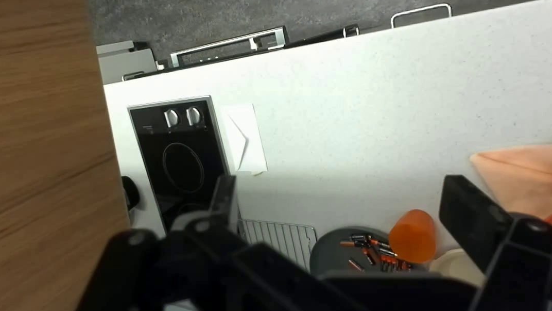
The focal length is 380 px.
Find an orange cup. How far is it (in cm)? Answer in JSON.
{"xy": [412, 235], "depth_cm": 66.8}
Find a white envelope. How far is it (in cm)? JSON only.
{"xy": [243, 136], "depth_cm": 88.5}
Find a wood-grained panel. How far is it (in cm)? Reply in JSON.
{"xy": [20, 125], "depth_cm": 24.2}
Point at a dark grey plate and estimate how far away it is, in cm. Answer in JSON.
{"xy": [328, 251], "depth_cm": 85.1}
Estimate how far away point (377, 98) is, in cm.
69.7
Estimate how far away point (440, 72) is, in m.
0.629
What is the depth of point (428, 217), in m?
0.713
